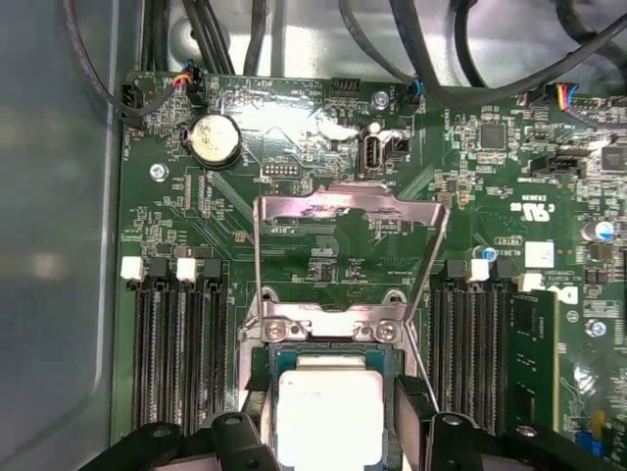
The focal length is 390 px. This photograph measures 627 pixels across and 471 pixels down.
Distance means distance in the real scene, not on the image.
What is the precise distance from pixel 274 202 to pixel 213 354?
69mm

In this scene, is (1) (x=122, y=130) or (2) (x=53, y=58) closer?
(2) (x=53, y=58)

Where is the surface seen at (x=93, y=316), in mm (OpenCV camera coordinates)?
(-85, 29, 150)

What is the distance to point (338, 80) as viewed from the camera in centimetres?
16.8

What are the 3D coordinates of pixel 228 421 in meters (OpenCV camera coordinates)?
(-0.023, 0.051, 0.108)

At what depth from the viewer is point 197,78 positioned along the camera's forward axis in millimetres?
153

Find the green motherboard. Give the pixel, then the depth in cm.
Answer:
(323, 137), 17.1 cm

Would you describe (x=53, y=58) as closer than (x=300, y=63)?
Yes

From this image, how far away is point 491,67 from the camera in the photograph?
0.190 m

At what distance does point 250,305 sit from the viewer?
0.542ft

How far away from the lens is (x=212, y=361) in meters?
0.162

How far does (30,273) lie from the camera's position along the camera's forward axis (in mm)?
112

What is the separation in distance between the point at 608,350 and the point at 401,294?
10.0cm

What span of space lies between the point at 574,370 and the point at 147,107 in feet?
0.703

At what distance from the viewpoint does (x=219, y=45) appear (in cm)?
17.9

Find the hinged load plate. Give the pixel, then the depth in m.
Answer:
(343,208), 0.169 m

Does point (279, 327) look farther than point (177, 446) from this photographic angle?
Yes

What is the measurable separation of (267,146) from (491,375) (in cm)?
13.9

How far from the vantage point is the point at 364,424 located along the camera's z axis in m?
0.156
